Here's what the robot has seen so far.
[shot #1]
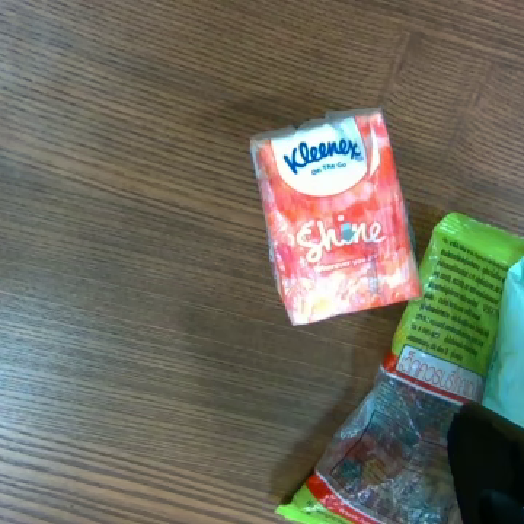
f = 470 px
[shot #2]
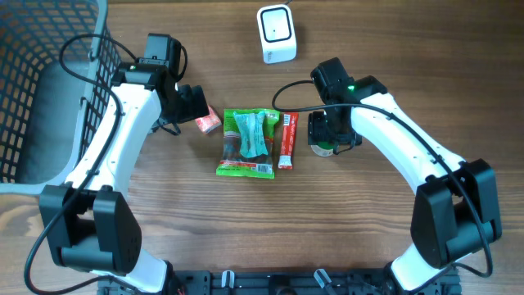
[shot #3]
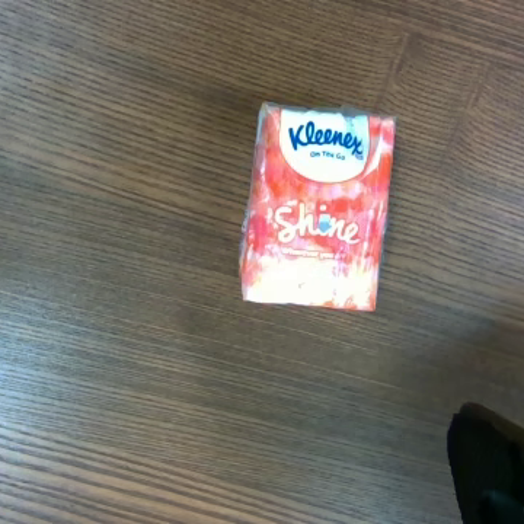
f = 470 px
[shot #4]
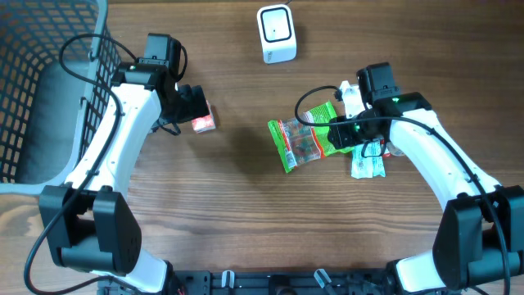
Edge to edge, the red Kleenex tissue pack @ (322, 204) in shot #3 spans 5.1 cm.
